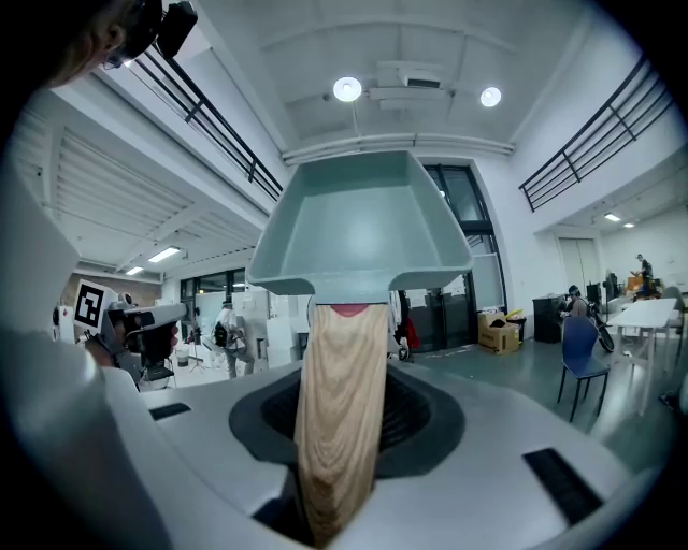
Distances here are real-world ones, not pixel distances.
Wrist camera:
Checking: how far is the point at (460,347) from the point at (476,251)? Roughly is fine. Say it as you would aloud.
Eight feet.
whats closer to the camera the point at (239,237) or the point at (208,289)
The point at (239,237).
For this photo, is the point at (402,135) or the point at (246,215) closer to the camera?
The point at (246,215).
Looking at this photo, what's the depth of the point at (423,350)? Roughly is fine. Say it as you would aloud.
Eleven feet.
